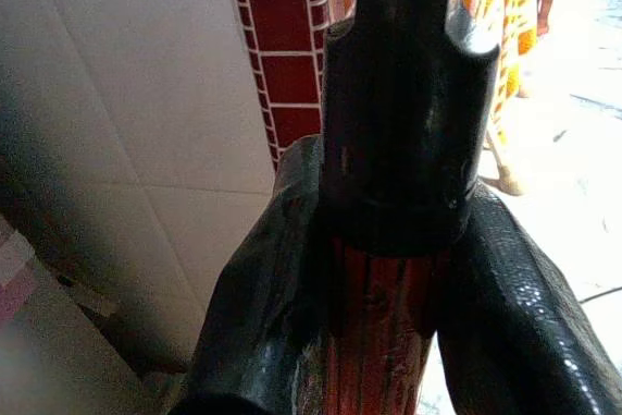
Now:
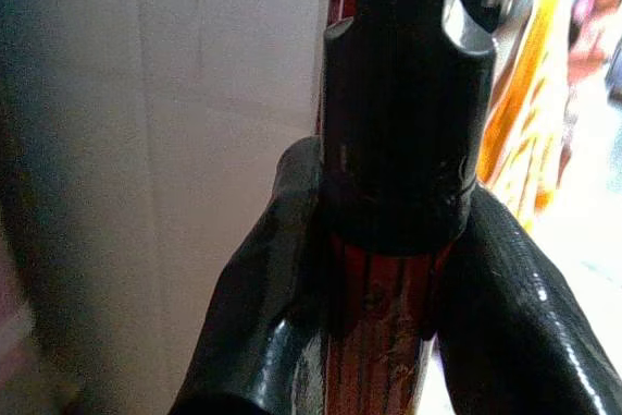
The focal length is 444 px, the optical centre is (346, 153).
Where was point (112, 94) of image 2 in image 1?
[19, 2]
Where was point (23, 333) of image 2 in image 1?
[26, 257]
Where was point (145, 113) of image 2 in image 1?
[61, 15]
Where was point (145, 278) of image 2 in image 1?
[130, 188]
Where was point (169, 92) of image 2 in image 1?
out of view
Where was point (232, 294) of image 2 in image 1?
on the gripper
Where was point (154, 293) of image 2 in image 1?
[144, 201]
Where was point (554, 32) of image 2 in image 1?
out of view
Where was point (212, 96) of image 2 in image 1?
out of view
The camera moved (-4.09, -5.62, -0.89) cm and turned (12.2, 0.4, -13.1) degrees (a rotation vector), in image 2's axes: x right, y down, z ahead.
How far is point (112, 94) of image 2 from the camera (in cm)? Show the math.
Match in image 1: (19, 2)
Lens distortion: small
Corrected for the turn = (19, 2) rotated by (-12.2, -0.4, 13.1) degrees = (65, 35)
Shift in y = 35 - 94 = -59 px
Pixels from centre = 35 - 153 = -118 px
Depth = (focal length * move down - pixels from centre * move ahead) / shift = (444 * (-5.62) - (-118) * (-0.89)) / (-59) = (-2495.28 - 105.02) / (-59) = -2600.3 / (-59) = 44.1 cm
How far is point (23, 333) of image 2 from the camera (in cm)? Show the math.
Match in image 1: (26, 257)
Lens distortion: small
Corrected for the turn = (26, 257) rotated by (-12.2, -0.4, 13.1) degrees = (-25, 280)
Shift in y = 280 - 333 = -53 px
Pixels from centre = 280 - 153 = 127 px
Depth = (focal length * move down - pixels from centre * move ahead) / shift = (444 * (-5.62) - 127 * (-0.89)) / (-53) = (-2495.28 - (-113.03)) / (-53) = -2382.25 / (-53) = 44.9 cm
